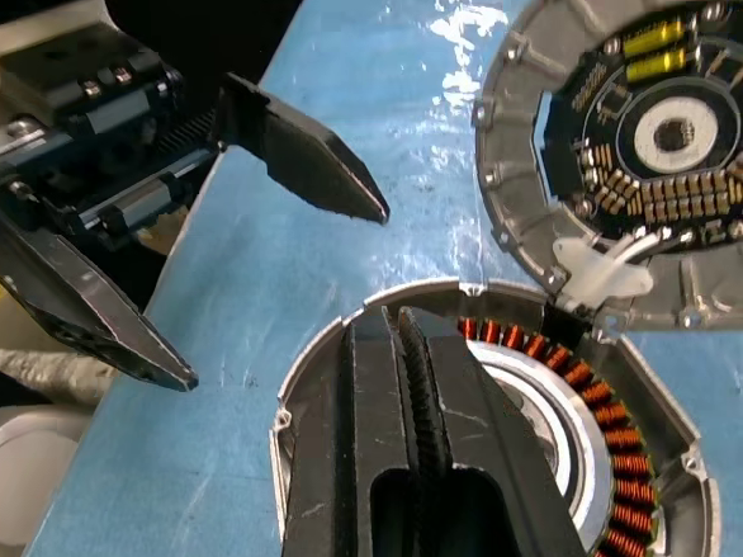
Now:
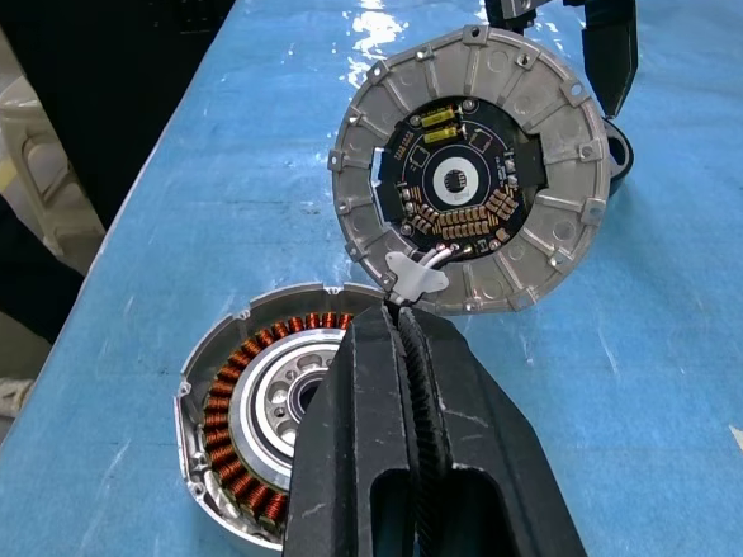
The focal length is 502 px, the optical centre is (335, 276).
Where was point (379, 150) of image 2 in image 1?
[549, 96]
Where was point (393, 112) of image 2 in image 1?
[579, 36]
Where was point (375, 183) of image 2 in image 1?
[540, 143]
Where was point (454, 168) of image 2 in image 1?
[674, 115]
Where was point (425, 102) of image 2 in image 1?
[634, 16]
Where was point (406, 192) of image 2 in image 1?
[587, 154]
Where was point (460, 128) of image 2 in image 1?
[692, 53]
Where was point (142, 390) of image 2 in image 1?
[227, 405]
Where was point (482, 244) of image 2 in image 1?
[714, 228]
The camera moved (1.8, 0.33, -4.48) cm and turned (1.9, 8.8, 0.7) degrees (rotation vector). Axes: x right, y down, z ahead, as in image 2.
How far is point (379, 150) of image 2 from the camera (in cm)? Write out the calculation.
Same point in image 1: (549, 96)
Lens distortion: small
With the camera's turn undone = (549, 96) rotated by (-1.9, -8.8, -0.7) degrees = (459, 121)
Shift in x = 459 − 379 = 80 px
Pixels from centre = 459 − 335 = 124 px
Depth = (focal length × move right − pixels from centre × move ahead) / shift = (502 × 1.8 − 124 × (-4.48)) / 80 = (903.6 − (-555.52)) / 80 = 1459.12 / 80 = 18.2 cm
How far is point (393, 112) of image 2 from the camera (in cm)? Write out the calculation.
Same point in image 1: (579, 36)
Lens distortion: small
With the camera's turn undone = (579, 36) rotated by (-1.9, -8.8, -0.7) degrees = (484, 67)
Shift in x = 484 − 393 = 91 px
Pixels from centre = 484 − 335 = 149 px
Depth = (focal length × move right − pixels from centre × move ahead) / shift = (502 × 1.8 − 149 × (-4.48)) / 91 = (903.6 − (-667.52)) / 91 = 1571.12 / 91 = 17.3 cm
